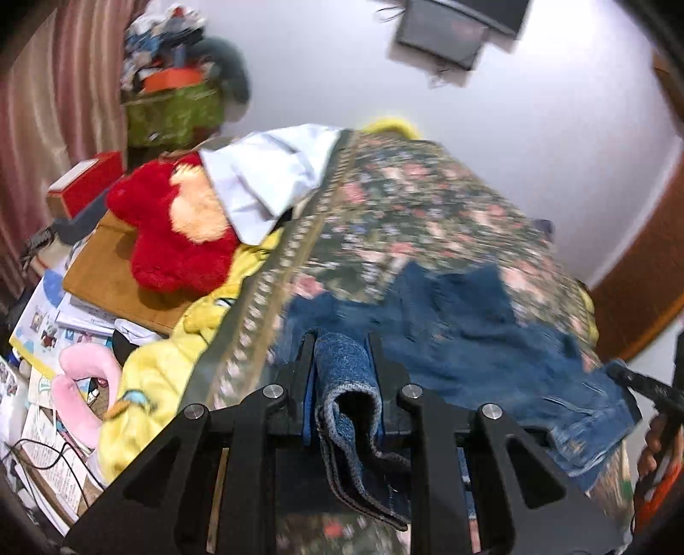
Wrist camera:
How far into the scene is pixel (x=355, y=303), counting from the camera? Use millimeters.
333mm
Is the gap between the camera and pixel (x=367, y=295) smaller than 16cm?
no
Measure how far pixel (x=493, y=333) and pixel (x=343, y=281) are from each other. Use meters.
0.229m
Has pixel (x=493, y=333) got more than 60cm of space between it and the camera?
no
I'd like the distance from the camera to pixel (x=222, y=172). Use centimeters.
39.7cm
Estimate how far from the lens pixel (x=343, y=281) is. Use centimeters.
35.2cm
